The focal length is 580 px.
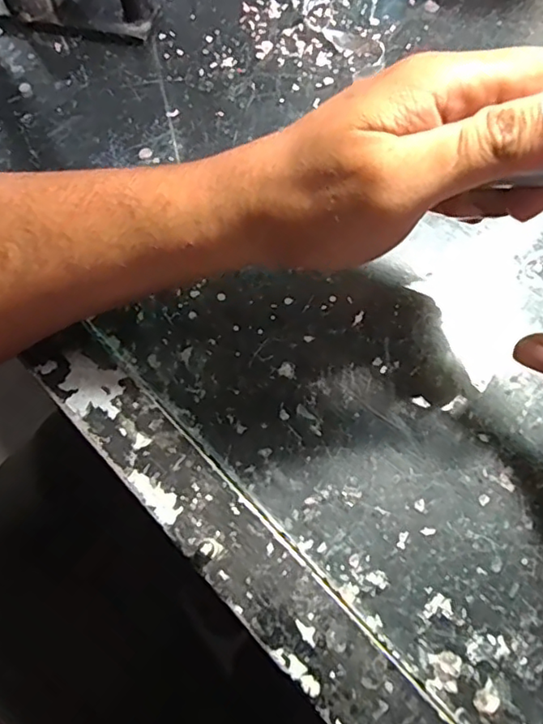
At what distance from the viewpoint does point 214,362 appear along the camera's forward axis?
0.893ft

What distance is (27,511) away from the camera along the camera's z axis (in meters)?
0.513

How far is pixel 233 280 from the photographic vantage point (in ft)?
0.937

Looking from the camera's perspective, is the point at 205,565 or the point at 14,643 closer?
the point at 205,565

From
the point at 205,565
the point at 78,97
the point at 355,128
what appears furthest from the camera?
the point at 78,97

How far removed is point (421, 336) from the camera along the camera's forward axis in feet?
0.896

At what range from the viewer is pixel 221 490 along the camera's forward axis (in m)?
0.254

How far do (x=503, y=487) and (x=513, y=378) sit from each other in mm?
51

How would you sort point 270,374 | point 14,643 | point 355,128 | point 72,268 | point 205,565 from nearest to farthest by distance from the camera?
point 355,128 → point 72,268 → point 205,565 → point 270,374 → point 14,643

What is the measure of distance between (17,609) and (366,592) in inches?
15.09

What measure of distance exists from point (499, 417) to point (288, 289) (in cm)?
11.4

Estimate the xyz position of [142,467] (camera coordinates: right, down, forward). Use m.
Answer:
(-0.055, 0.044, 0.259)

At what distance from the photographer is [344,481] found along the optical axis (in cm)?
25.3

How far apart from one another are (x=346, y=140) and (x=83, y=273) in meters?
0.113

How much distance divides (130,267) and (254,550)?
0.405 feet

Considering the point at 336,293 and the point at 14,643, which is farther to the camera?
the point at 14,643

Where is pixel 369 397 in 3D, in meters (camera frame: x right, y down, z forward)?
(0.044, 0.015, 0.264)

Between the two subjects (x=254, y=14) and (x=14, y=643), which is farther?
(x=14, y=643)

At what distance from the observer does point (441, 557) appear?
0.240 meters

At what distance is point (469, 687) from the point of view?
22.7 centimetres

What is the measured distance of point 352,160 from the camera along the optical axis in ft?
0.562

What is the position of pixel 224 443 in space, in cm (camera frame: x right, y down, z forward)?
(-2.0, 3.4, 26.0)

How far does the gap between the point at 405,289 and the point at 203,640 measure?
420 millimetres
